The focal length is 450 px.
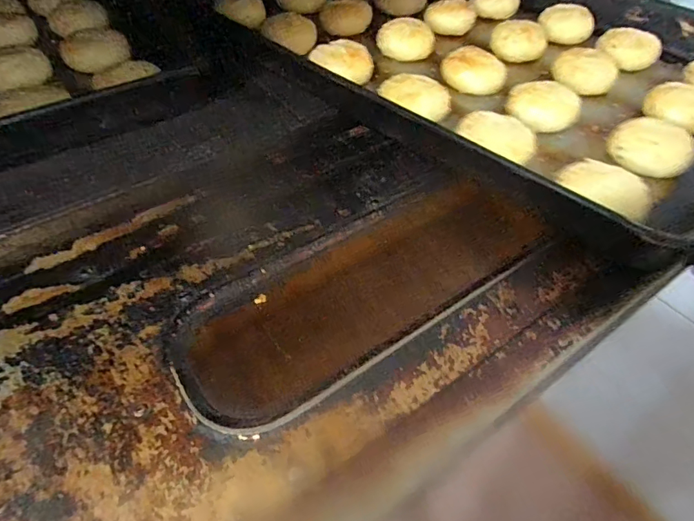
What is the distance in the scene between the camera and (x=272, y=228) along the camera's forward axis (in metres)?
0.34

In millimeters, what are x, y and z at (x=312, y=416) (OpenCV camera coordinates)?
(-18, 83, 241)

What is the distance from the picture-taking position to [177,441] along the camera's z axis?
0.771ft

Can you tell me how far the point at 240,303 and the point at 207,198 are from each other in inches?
4.62

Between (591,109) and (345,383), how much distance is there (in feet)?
1.22

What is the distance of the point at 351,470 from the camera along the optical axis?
0.735 feet

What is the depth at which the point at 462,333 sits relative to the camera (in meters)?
0.27

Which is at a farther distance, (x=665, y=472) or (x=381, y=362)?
(x=665, y=472)

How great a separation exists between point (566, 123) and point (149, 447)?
0.41 metres

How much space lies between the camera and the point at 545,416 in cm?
129.3

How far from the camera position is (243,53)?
0.44 m

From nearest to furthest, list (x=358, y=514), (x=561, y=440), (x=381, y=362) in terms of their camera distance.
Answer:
(x=358, y=514) → (x=381, y=362) → (x=561, y=440)

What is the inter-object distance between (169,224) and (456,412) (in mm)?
245

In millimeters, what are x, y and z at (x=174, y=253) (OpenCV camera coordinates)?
(-121, -5, 325)

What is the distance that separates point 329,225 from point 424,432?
0.16 m

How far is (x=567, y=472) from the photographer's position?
4.166 ft

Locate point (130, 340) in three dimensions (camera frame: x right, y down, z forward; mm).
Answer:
(-130, 48, 278)

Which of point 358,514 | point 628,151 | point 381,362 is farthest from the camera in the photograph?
point 628,151

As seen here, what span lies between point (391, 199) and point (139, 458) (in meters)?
0.24

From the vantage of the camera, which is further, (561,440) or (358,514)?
(561,440)

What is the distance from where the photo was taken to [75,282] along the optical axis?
31.4 centimetres

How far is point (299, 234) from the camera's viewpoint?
13.14 inches

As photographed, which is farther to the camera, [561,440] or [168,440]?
[561,440]
